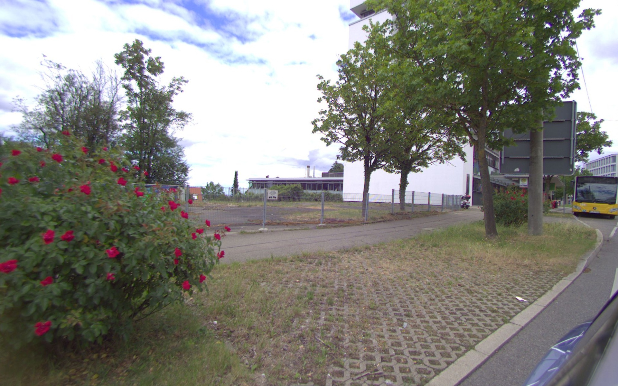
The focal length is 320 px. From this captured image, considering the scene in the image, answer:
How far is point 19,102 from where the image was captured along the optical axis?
25.6 m

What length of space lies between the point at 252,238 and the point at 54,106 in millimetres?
24664

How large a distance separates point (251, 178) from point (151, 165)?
42.3 meters

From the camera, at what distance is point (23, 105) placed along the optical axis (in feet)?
80.9

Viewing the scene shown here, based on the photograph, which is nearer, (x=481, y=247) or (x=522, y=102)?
(x=481, y=247)

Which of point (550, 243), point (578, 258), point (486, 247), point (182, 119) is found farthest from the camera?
point (182, 119)

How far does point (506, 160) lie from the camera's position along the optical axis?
14106mm

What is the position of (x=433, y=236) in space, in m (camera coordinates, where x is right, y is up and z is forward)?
(3.67, -1.30, 9.09)

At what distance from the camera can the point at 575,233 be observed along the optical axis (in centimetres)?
1004

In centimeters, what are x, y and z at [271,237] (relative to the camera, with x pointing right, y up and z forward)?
(-91, -125, 859)

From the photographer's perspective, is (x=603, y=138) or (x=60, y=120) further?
(x=60, y=120)

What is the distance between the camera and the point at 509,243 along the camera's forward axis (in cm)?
822

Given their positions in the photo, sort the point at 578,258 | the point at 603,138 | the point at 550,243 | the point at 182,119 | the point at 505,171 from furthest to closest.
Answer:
the point at 182,119
the point at 603,138
the point at 505,171
the point at 550,243
the point at 578,258

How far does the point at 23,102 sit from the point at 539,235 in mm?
34378

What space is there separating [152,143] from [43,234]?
30946mm

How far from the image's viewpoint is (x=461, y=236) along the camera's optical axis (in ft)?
29.6

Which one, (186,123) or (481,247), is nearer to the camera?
(481,247)

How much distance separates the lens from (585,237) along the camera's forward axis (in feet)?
31.8

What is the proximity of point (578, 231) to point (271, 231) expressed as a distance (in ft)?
31.6

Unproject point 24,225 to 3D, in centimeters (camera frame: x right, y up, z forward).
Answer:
(-179, -22, 204)

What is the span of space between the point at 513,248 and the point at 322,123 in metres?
10.6

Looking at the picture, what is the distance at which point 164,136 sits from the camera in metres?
30.4

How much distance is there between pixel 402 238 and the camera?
29.2 ft
